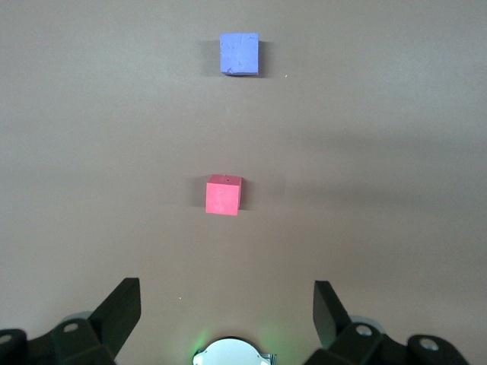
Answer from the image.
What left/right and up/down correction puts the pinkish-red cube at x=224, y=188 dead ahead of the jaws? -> Left by 3.0 cm, up by 2.5 cm
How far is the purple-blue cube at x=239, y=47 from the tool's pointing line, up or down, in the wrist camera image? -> Up by 25.5 cm
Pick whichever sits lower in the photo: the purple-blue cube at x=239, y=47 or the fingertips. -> The fingertips
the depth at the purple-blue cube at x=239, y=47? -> 46.8 cm
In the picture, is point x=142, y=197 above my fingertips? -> Yes
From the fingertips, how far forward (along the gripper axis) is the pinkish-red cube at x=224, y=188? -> 37.6 cm
